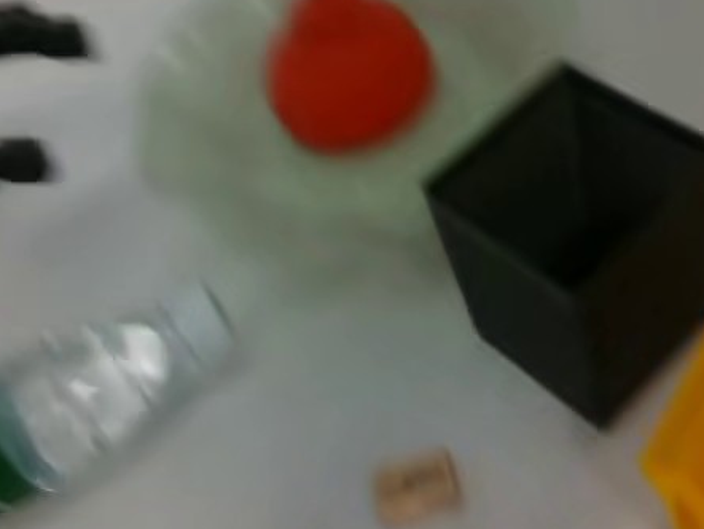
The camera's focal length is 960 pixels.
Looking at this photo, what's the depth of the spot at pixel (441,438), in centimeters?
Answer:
39.3 cm.
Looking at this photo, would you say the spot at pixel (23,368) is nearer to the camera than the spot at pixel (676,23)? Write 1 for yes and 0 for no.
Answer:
1
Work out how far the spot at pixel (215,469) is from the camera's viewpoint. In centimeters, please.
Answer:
41.9 cm.
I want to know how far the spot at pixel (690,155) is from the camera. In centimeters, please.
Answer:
30.8 cm.
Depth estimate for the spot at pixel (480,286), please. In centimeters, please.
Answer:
35.5 cm.
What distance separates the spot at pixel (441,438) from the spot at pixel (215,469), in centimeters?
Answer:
9.9 cm.
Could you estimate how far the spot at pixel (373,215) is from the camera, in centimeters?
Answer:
47.6 cm.
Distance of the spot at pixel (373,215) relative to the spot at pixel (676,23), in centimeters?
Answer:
19.0 cm.
